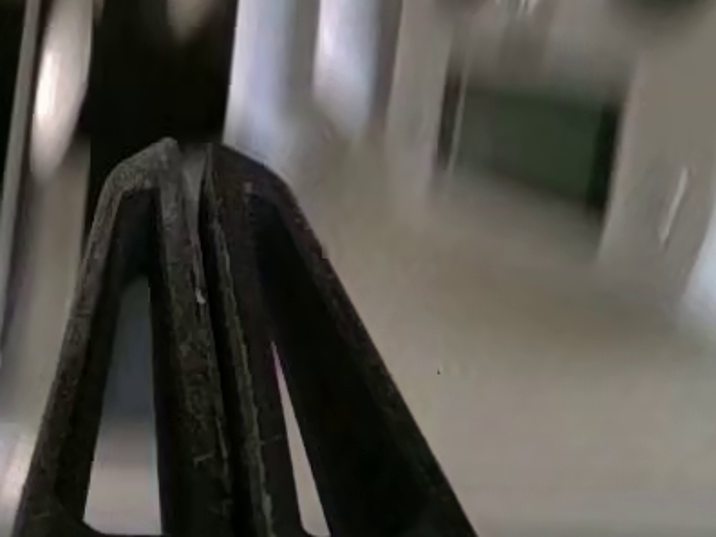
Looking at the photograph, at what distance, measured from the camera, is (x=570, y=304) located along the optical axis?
17.29 inches

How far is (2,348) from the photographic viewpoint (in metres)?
0.88

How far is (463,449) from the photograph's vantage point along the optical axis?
18.67 inches

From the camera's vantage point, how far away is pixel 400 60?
467 mm

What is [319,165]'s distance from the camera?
1.910 feet
